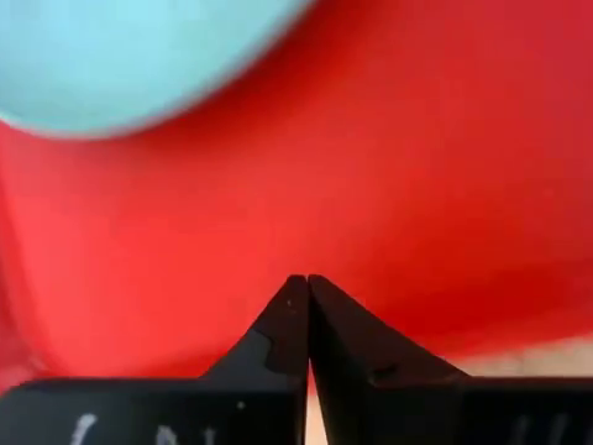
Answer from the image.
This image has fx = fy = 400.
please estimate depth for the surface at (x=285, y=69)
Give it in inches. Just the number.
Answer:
6.8
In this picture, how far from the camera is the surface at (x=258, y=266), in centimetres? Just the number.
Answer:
17.6
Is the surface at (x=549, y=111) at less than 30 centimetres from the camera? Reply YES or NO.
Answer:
YES
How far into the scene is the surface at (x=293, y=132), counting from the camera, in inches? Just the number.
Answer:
6.7
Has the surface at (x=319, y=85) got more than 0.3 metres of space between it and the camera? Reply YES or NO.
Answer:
NO
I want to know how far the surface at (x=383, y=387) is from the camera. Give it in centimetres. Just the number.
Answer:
5.4
